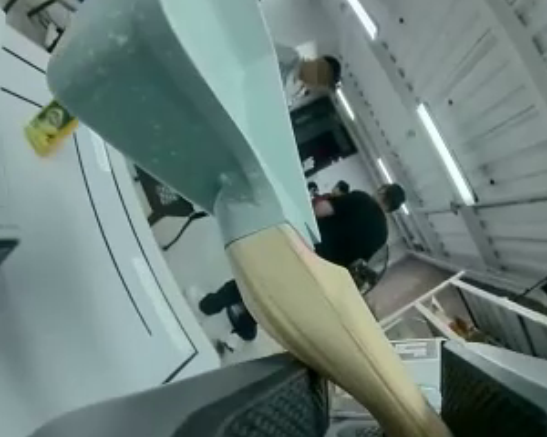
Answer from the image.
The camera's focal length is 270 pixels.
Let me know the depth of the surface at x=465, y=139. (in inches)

Approx. 100.8 in

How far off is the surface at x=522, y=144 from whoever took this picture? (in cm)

Approx. 169.6 cm

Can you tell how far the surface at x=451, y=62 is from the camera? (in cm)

Approx. 216.4 cm

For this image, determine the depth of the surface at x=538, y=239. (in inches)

Approx. 76.1 in

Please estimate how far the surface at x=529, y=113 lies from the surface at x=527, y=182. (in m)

Approx. 0.739 m

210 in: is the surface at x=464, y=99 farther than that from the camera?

No

